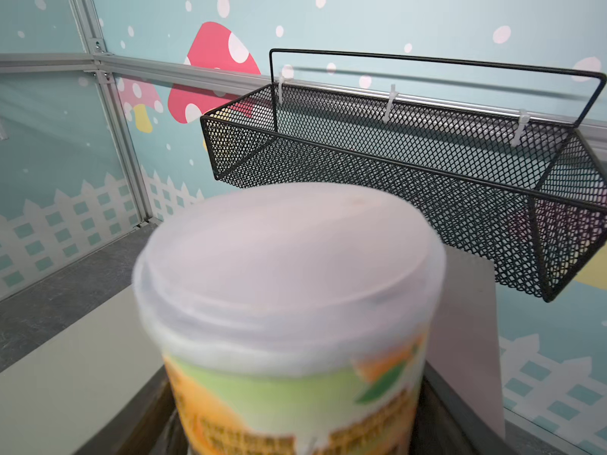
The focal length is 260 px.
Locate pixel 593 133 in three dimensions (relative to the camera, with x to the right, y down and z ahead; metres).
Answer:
(0.281, -0.086, 0.251)

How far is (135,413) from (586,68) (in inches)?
16.79

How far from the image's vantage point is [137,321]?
147 millimetres

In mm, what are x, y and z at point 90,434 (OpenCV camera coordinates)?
(-88, 80, 106)

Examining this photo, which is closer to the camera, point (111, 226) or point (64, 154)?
point (64, 154)

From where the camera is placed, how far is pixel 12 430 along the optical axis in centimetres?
10.5

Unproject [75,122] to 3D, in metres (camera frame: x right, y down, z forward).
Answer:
(-0.567, -0.246, 0.610)

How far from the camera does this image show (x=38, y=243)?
2.070 ft

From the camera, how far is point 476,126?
291 millimetres

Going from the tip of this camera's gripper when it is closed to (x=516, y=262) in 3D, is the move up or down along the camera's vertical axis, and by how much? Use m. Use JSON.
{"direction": "up", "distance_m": 0.022}

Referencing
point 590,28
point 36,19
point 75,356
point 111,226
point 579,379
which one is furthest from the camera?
point 111,226

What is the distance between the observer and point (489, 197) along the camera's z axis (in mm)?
186

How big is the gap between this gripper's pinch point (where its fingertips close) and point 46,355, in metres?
0.131

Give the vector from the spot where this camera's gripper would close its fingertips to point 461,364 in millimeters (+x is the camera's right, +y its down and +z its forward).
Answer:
(88, 22, 46)

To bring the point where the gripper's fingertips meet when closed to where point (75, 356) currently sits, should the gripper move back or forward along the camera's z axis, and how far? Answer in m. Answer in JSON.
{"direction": "forward", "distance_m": 0.032}

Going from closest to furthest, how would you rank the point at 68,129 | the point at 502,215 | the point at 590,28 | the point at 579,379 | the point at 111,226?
the point at 502,215 → the point at 590,28 → the point at 579,379 → the point at 68,129 → the point at 111,226

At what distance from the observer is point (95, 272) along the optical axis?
62.3 centimetres

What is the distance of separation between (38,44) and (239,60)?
1.515ft

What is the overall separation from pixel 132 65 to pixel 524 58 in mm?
697

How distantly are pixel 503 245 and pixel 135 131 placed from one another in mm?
832

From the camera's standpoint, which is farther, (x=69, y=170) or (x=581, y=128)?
(x=69, y=170)

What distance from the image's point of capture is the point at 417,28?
0.307 metres

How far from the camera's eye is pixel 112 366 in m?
0.126

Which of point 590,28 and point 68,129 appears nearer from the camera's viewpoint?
point 590,28

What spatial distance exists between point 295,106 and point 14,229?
715 millimetres

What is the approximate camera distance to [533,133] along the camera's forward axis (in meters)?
0.268

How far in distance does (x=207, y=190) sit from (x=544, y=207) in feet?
2.070
